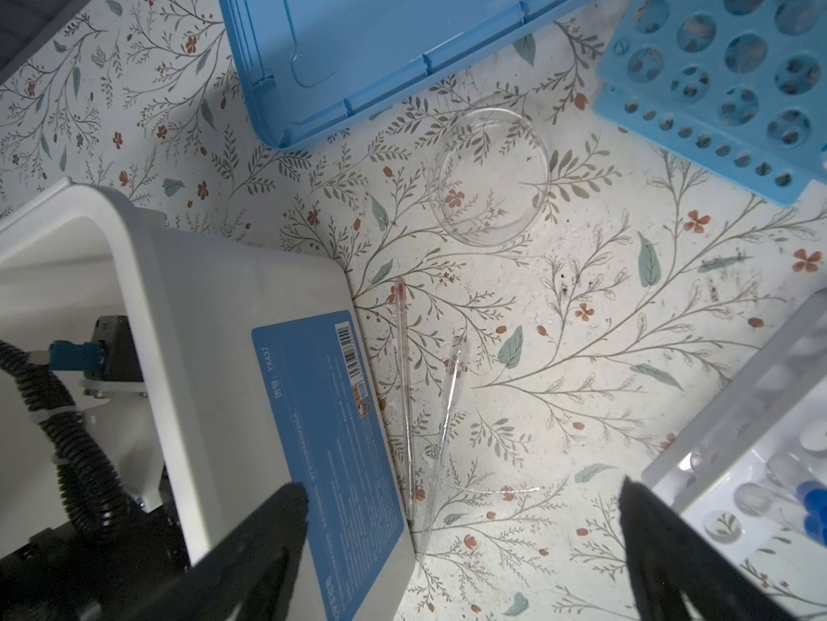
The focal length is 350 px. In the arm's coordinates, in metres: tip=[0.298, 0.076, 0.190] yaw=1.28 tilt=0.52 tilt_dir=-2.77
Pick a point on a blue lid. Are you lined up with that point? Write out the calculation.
Blue lid: at (331, 59)
Going straight down, the gripper lands at: (538, 359)
Error right in the picture ≈ -0.172 m
Error up in the picture ≈ 0.229 m
Picture right, in the arm's axes = (cos(yaw), sin(yaw)) = (cos(1.28), sin(1.28)) = (0.287, 0.958)
Picture up, in the arm's axes = (-sin(yaw), cos(yaw)) = (-0.958, 0.287)
Move = error right × picture right + error up × picture up = -0.172 × (0.287, 0.958) + 0.229 × (-0.958, 0.287) = (-0.269, -0.099) m
Target = tip + move = (0.298, 0.076) + (-0.269, -0.099) = (0.029, -0.023) m
Length of the move = √((-0.269)² + (-0.099)²) = 0.287 m
Lined up (within 0.02 m)? 0.287 ≥ 0.02, so no
